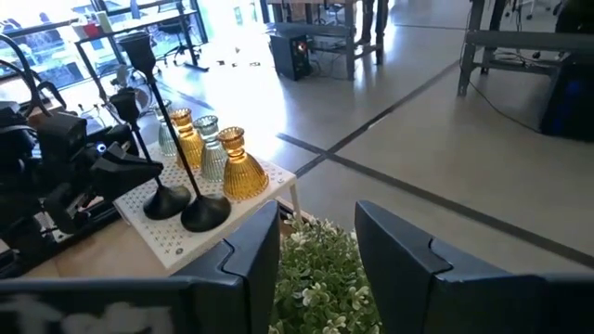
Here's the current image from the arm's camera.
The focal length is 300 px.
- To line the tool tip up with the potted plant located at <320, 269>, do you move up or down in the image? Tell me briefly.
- Direction: down.
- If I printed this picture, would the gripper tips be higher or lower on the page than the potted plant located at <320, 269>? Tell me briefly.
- In the picture, the gripper tips appear higher than the potted plant located at <320, 269>.
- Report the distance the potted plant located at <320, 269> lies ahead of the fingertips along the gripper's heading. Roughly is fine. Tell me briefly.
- Approx. 10 cm.
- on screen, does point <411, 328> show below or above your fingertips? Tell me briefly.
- Point <411, 328> appears below the fingertips in the picture.
